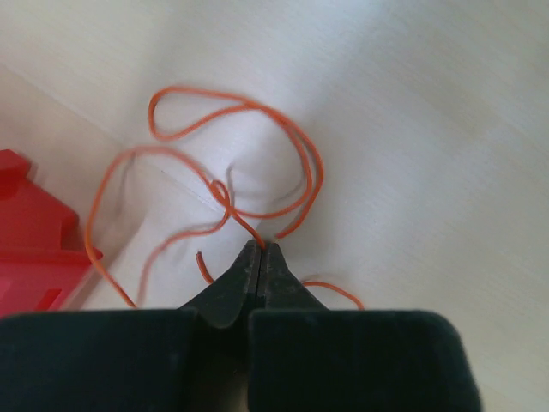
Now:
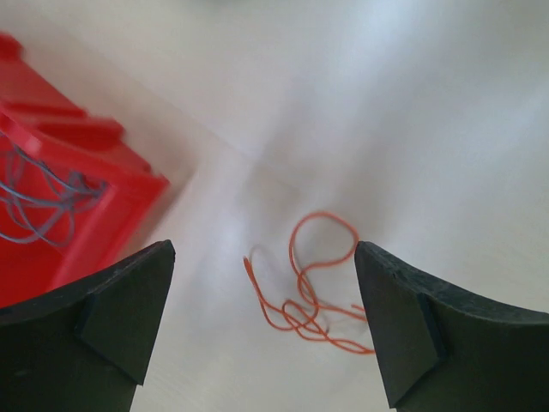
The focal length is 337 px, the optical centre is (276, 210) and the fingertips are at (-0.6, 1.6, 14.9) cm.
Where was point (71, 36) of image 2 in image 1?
out of view
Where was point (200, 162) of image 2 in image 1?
[147, 212]
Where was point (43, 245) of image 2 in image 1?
out of view
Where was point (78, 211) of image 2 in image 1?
out of view
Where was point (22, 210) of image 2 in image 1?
out of view
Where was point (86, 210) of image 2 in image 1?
out of view
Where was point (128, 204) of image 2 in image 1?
[39, 296]
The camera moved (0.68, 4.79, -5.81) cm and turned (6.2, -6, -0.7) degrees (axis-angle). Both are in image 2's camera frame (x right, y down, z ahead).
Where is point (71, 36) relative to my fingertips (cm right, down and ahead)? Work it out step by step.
Same point in image 1: out of view, so can't triangulate
Estimated depth ≈ 21.4 cm
Right of the camera ≈ -13.2 cm
Down from the camera ≈ -11.2 cm
Offset = (right, down, depth) - fingertips = (-13.2, -11.2, 21.4) - (-0.6, 1.6, 14.9) = (-12.6, -12.8, 6.5) cm
Between the fingers? no
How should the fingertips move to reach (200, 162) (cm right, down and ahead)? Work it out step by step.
Same point in image 1: (147, 212)
Lens distortion: small
Without the rotation = (147, 212) rotated by (-6.2, 6, 0.7) degrees = (185, 247)
Shift in y = 247 - 162 = 85 px
Pixels from centre = 247 - 210 = 37 px
Depth = (focal length × move down - pixels from centre × move ahead) / shift = (337 × 4.79 - 37 × (-5.81)) / 85 = (1614.23 - (-214.97)) / 85 = 1829.2 / 85 = 21.5 cm
Right of the camera = (x - centre x) × depth / focal length = (200 - 276) × 21.5 / 337 = -4.8 cm
Down from the camera = (y - centre y) × depth / focal length = (162 - 210) × 21.5 / 337 = -3.1 cm
Offset = (right, down, depth) - fingertips = (-4.8, -3.1, 21.5) - (-0.6, 1.6, 14.9) = (-4.2, -4.7, 6.6) cm
Between the fingers? no
